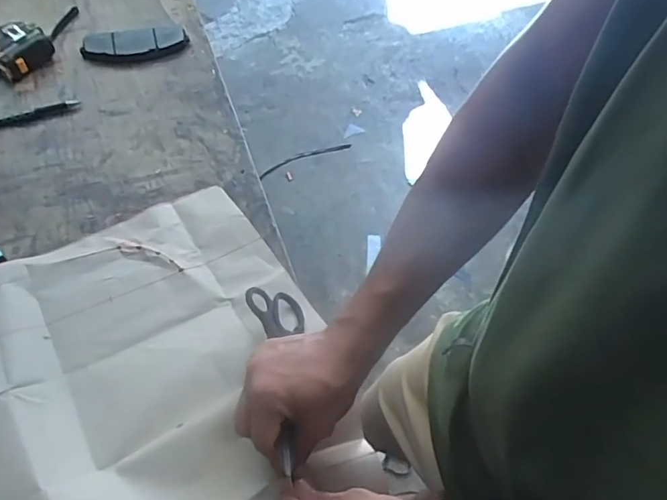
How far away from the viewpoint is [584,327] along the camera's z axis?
0.867ft

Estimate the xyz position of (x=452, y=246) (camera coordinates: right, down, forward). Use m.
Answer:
(0.092, -0.002, 0.405)

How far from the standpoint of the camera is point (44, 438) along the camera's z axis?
1.414 ft

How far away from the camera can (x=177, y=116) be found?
69.3cm

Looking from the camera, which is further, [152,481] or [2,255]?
[2,255]

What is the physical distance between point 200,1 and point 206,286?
214.9cm

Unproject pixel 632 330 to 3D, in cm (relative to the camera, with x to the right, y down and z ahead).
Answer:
(13.3, 3.6, 23.4)

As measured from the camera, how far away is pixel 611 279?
0.798 ft

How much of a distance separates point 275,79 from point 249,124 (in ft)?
0.86

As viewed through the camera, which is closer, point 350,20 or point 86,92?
point 86,92

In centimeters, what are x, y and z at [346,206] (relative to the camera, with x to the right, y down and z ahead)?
(4.4, -14.6, 176.8)

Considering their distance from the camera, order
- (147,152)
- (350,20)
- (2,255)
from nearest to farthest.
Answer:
(2,255) → (147,152) → (350,20)

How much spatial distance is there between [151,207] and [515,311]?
1.455 ft

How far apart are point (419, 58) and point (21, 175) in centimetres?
179.7

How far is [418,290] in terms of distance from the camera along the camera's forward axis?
40.7 centimetres

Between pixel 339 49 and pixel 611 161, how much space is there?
206.7 cm

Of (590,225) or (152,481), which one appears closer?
(590,225)

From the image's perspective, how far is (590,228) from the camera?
0.838 ft

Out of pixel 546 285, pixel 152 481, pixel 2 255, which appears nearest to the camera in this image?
pixel 546 285

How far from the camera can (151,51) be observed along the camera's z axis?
743mm

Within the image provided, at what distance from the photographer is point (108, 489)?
1.379ft

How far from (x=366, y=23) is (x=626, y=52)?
2.15 meters

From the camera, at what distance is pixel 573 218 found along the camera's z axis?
26.9cm
